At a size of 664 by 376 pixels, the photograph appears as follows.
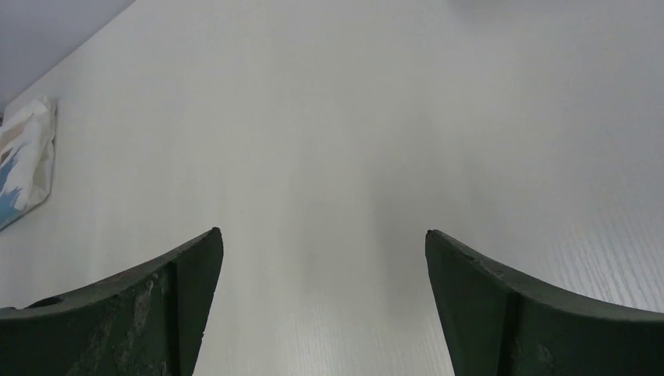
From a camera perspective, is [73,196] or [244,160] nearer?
[244,160]

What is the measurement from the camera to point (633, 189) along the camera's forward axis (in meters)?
0.197

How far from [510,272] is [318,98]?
0.261 metres

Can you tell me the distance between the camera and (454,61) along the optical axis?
26.8 centimetres

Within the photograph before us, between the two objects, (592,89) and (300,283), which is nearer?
(592,89)

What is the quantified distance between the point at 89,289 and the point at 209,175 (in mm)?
300

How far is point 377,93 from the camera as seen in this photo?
0.966 feet

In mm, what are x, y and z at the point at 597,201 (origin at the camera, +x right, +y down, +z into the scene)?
(161, 7, 204)

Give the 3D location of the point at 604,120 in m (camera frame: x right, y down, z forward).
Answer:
(0.172, -0.044, 0.212)

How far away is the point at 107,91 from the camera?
20.67 inches

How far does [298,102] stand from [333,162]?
79 mm

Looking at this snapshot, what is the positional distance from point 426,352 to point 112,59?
61.3 centimetres

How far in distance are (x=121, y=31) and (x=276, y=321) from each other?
0.540 m

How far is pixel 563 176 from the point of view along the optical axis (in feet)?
0.706

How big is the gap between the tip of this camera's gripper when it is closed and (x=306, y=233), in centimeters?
14.9

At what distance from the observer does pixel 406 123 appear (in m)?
0.275

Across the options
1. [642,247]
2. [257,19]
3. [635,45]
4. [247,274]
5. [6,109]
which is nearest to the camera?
[642,247]

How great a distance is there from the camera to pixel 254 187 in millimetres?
336

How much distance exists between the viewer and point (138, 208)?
41.8 cm

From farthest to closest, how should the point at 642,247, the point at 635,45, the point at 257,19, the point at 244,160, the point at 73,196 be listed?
the point at 73,196, the point at 257,19, the point at 244,160, the point at 635,45, the point at 642,247

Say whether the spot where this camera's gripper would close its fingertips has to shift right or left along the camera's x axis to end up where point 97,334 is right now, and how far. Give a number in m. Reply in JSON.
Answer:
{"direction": "left", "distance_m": 0.044}

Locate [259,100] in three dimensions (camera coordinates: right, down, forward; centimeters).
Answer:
(-7.8, -9.6, 36.0)

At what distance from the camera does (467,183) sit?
0.794 feet

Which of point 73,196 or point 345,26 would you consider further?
point 73,196

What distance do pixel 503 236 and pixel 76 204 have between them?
22.11 inches

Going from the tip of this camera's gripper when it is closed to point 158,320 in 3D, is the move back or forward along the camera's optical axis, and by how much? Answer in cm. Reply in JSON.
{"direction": "back", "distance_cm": 5.7}

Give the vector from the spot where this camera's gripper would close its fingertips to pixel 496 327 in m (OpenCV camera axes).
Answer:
(0.047, 0.015, -0.062)
